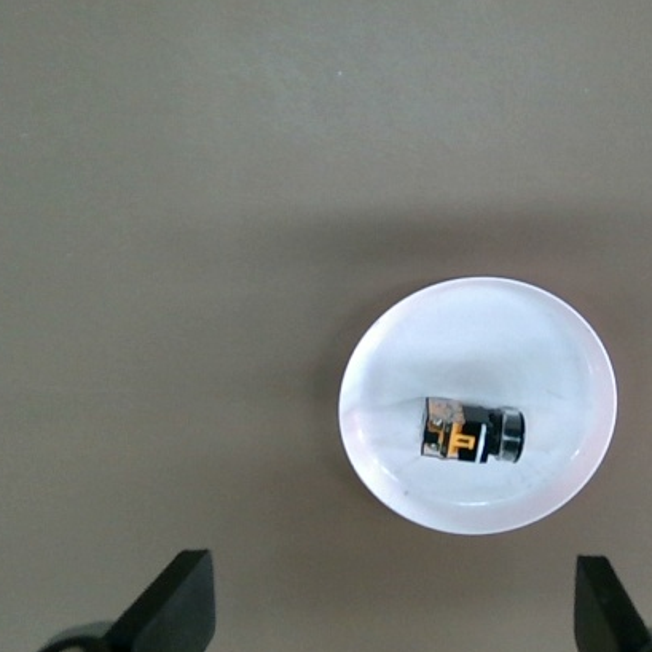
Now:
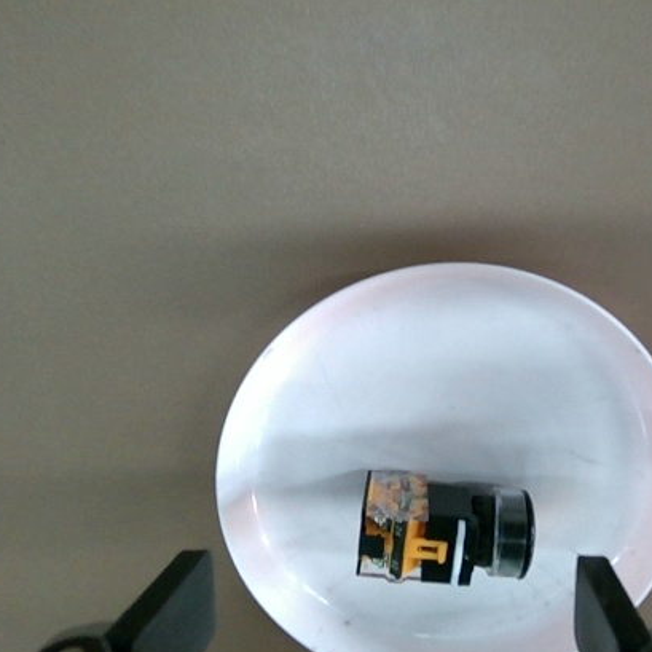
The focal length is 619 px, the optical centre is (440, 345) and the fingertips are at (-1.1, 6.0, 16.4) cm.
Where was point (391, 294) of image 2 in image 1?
[446, 293]
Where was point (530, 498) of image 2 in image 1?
[523, 417]
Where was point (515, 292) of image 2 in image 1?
[520, 293]
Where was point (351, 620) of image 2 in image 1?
[409, 491]
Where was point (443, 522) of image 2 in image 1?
[473, 425]
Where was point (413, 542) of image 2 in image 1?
[455, 436]
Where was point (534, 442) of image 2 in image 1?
[526, 383]
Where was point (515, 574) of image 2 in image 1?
[512, 460]
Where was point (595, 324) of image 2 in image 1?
[566, 315]
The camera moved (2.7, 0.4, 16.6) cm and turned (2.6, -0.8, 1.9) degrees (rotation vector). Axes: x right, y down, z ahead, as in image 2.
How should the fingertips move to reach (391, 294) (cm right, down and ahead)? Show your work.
Same point in image 1: (446, 293)
Lens distortion: small
Without the rotation = (446, 293) rotated by (-2.6, 0.8, -1.9) degrees = (453, 321)
Disparity in x = 453 - 391 = 62 px
Pixels from centre = 453 - 440 = 13 px
Depth = (focal length * move right - pixels from centre * move ahead) / disparity = (619 * 2.7 - 13 * 16.6) / 62 = (1671.3 - 215.8) / 62 = 1455.5 / 62 = 23.5 cm
Right of the camera = (x - centre x) * depth / focal length = (391 - 440) * 23.5 / 619 = -1.9 cm
Down from the camera = (y - centre y) * depth / focal length = (294 - 345) * 23.5 / 619 = -1.9 cm
From the fingertips = (right, down, depth) - fingertips = (-1.9, -1.9, 23.5) - (-1.1, 6.0, 16.4) = (-0.8, -7.9, 7.1) cm
Between the fingers? no
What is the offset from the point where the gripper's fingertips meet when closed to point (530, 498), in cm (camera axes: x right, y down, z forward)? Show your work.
Same point in image 1: (523, 417)
Lens distortion: small
Without the rotation = (523, 417) rotated by (-2.6, 0.8, -1.9) degrees = (535, 443)
Disparity in y = 443 - 498 = -55 px
Pixels from centre = 443 - 345 = 98 px
Depth = (focal length * move down - pixels from centre * move ahead) / disparity = (619 * 0.4 - 98 * 16.6) / (-55) = (247.6 - 1626.8) / (-55) = -1379.2 / (-55) = 25.1 cm
Right of the camera = (x - centre x) * depth / focal length = (530 - 440) * 25.1 / 619 = 3.6 cm
Down from the camera = (y - centre y) * depth / focal length = (498 - 345) * 25.1 / 619 = 6.2 cm
From the fingertips = (right, down, depth) - fingertips = (3.6, 6.2, 25.1) - (-1.1, 6.0, 16.4) = (4.7, 0.2, 8.7) cm
Between the fingers? no
